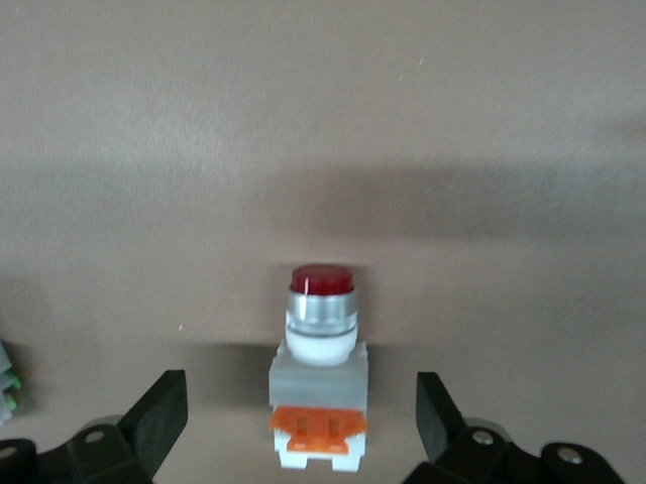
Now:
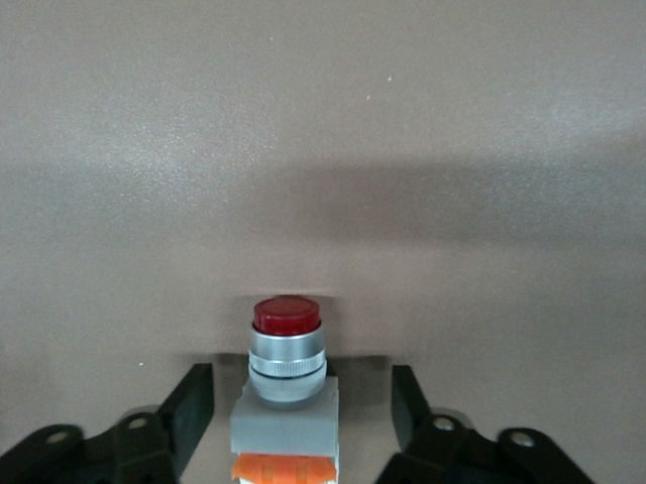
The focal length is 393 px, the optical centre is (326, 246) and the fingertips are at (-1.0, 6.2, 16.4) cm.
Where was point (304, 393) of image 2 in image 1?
[338, 351]
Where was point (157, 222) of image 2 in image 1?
[187, 214]
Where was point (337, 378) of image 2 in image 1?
[366, 344]
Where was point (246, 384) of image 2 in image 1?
[281, 345]
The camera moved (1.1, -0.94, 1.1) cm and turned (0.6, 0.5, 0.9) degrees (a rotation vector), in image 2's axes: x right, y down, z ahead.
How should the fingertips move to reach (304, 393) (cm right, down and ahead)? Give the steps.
Same point in image 1: (338, 351)
Lens distortion: small
Without the rotation = (338, 351) rotated by (-0.6, -0.5, -0.9) degrees = (336, 355)
Disparity in y = 355 - 393 = -38 px
Pixels from centre = 355 - 246 = 109 px
Depth = (focal length · move down - pixels from centre · move ahead) / disparity = (393 · (-0.94) - 109 · 1.1) / (-38) = (-369.42 - 119.9) / (-38) = -489.32 / (-38) = 12.9 cm
Right of the camera = (x - centre x) · depth / focal length = (304 - 326) · 12.9 / 393 = -0.7 cm
Down from the camera = (y - centre y) · depth / focal length = (393 - 246) · 12.9 / 393 = 4.8 cm
Offset = (right, down, depth) - fingertips = (-0.7, 4.8, 12.9) - (-1.0, 6.2, 16.4) = (0.3, -1.4, -3.5) cm
Between the fingers? maybe
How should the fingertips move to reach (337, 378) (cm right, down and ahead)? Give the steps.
Same point in image 1: (366, 344)
Lens distortion: small
Without the rotation = (366, 344) rotated by (-0.6, -0.5, -0.9) degrees = (364, 348)
Disparity in y = 348 - 378 = -30 px
Pixels from centre = 348 - 246 = 102 px
Depth = (focal length · move down - pixels from centre · move ahead) / disparity = (393 · (-0.94) - 102 · 1.1) / (-30) = (-369.42 - 112.2) / (-30) = -481.62 / (-30) = 16.1 cm
Right of the camera = (x - centre x) · depth / focal length = (337 - 326) · 16.1 / 393 = 0.5 cm
Down from the camera = (y - centre y) · depth / focal length = (378 - 246) · 16.1 / 393 = 5.4 cm
Offset = (right, down, depth) - fingertips = (0.5, 5.4, 16.1) - (-1.0, 6.2, 16.4) = (1.5, -0.8, -0.3) cm
Between the fingers? yes
